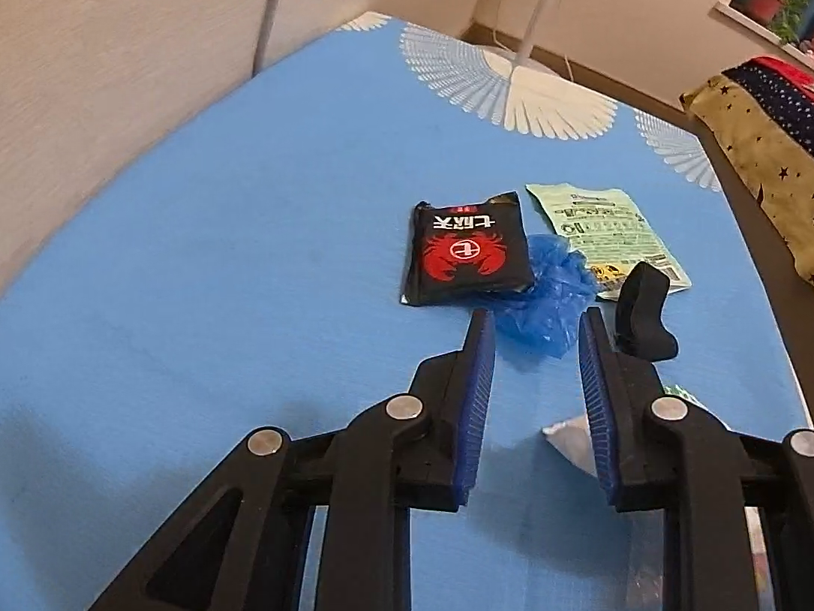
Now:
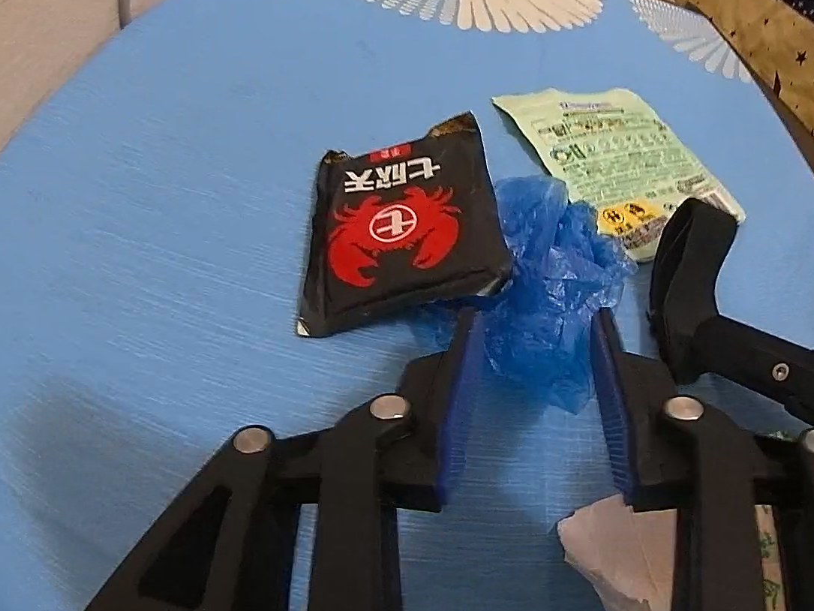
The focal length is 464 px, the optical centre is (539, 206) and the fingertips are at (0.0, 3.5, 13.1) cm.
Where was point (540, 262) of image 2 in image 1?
[550, 280]
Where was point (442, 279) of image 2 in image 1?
[494, 281]
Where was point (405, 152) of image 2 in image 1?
[473, 210]
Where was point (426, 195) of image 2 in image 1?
[486, 236]
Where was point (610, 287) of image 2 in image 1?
[587, 299]
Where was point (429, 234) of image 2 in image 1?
[487, 257]
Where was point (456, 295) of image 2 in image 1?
[502, 290]
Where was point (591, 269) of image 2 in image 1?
[579, 284]
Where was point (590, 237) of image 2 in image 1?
[580, 271]
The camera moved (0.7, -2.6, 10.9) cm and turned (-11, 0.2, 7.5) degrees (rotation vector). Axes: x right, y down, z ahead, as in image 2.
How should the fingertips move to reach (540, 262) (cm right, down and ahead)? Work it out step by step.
In image 1: (550, 280)
Lens distortion: small
Corrected for the turn = (550, 280) rotated by (11, -0.2, -7.5) degrees = (552, 189)
Shift in y = 189 - 262 = -73 px
Pixels from centre = 189 - 206 = -17 px
Depth = (focal length * move down - pixels from centre * move ahead) / shift = (464 * (-2.6) - (-17) * 10.9) / (-73) = (-1206.4 - (-185.3)) / (-73) = -1021.1 / (-73) = 14.0 cm
Right of the camera = (x - centre x) * depth / focal length = (540 - 539) * 14.0 / 464 = 0.0 cm
Down from the camera = (y - centre y) * depth / focal length = (262 - 206) * 14.0 / 464 = 1.7 cm
Offset = (right, down, depth) - fingertips = (0.0, 1.7, 14.0) - (0.0, 3.5, 13.1) = (0.0, -1.8, 0.9) cm
Would the fingertips close on that exact spot? maybe
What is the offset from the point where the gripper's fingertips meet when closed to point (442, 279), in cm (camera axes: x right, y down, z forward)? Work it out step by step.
In image 1: (494, 281)
Lens distortion: small
Corrected for the turn = (494, 281) rotated by (11, -0.2, -7.5) degrees = (497, 197)
Shift in y = 197 - 279 = -82 px
Pixels from centre = 197 - 206 = -9 px
Depth = (focal length * move down - pixels from centre * move ahead) / shift = (464 * (-2.6) - (-9) * 10.9) / (-82) = (-1206.4 - (-98.1)) / (-82) = -1108.3 / (-82) = 13.5 cm
Right of the camera = (x - centre x) * depth / focal length = (442 - 539) * 13.5 / 464 = -2.8 cm
Down from the camera = (y - centre y) * depth / focal length = (279 - 206) * 13.5 / 464 = 2.1 cm
Offset = (right, down, depth) - fingertips = (-2.8, 2.1, 13.5) - (0.0, 3.5, 13.1) = (-2.8, -1.4, 0.4) cm
Would the fingertips close on that exact spot? maybe
